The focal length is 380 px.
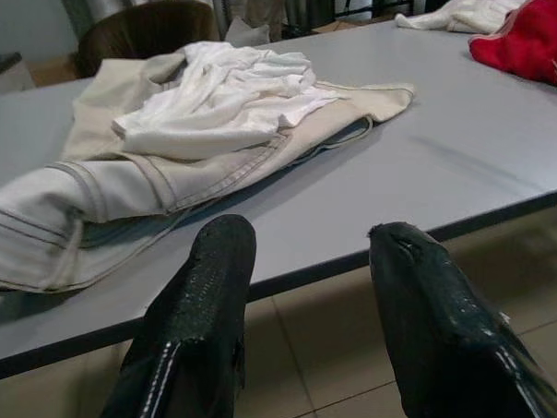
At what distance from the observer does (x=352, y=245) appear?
25.0 centimetres

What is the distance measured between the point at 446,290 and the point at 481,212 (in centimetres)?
23.7

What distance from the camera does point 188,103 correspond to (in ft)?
1.195

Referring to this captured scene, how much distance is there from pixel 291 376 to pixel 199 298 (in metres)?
0.943

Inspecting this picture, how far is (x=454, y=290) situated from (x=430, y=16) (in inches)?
34.69

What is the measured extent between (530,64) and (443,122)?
0.179 m

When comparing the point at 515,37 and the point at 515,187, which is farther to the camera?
the point at 515,37

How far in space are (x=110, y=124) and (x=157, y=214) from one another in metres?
0.170

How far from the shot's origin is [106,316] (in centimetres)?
21.6

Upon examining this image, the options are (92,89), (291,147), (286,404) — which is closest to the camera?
(291,147)

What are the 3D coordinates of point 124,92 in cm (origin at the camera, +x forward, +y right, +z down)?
(44.3, -18.1, -13.6)

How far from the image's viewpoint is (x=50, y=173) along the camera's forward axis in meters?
0.216

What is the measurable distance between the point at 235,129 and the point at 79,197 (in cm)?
12.9

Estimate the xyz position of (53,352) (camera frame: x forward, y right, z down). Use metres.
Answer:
(0.208, -0.125, 0.080)

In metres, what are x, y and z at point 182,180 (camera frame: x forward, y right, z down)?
(0.258, -0.066, -0.019)

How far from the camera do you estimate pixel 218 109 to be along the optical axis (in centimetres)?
34.0

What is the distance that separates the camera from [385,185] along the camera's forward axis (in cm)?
30.9

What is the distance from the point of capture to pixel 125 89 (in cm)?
44.6

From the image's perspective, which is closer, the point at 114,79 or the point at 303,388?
the point at 114,79

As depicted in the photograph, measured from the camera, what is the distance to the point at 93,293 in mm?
229

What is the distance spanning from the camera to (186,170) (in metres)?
0.264

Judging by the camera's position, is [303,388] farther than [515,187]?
Yes

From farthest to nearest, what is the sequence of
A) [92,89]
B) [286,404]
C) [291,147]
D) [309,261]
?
[286,404] > [92,89] > [291,147] > [309,261]
